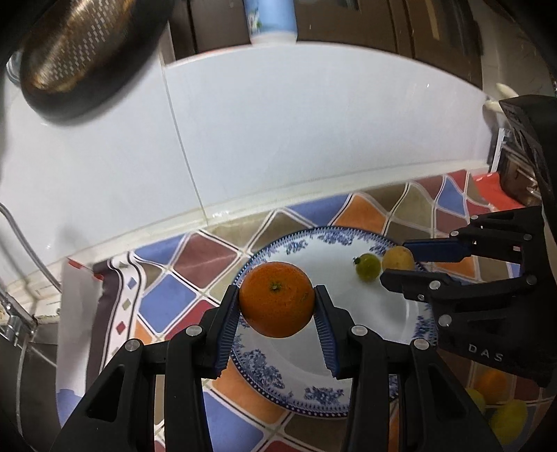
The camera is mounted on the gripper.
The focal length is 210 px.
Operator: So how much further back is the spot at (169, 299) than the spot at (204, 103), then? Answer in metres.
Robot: Roughly 0.041 m farther from the camera.
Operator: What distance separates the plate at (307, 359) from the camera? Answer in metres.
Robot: The camera is 0.161 m from the plate at (307, 359).
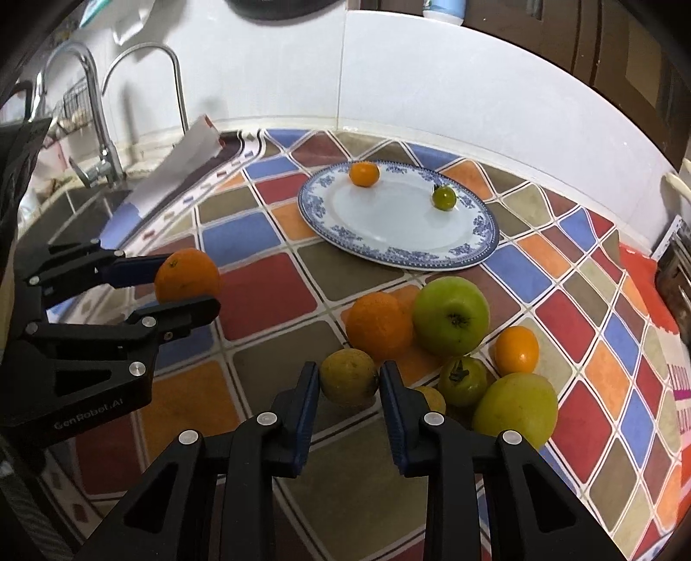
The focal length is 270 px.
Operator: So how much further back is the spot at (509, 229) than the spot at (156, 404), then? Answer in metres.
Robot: Roughly 0.157 m farther from the camera.
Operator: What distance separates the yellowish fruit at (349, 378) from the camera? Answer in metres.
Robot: The camera is 0.107 m from the yellowish fruit at (349, 378).
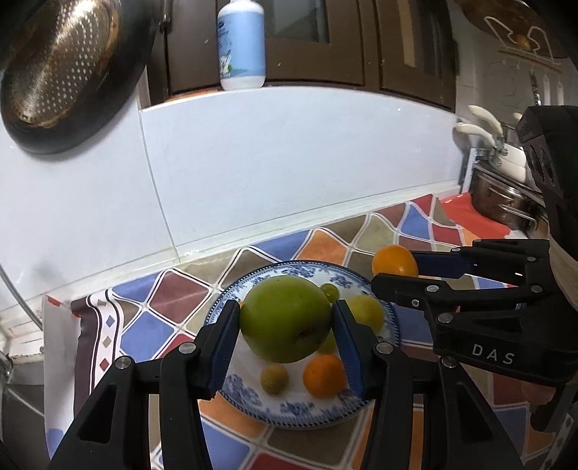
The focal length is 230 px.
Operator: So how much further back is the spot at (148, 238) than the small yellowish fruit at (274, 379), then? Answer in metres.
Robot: Roughly 0.090 m farther from the camera.
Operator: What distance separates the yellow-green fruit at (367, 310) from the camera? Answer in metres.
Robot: The camera is 0.208 m from the yellow-green fruit at (367, 310).
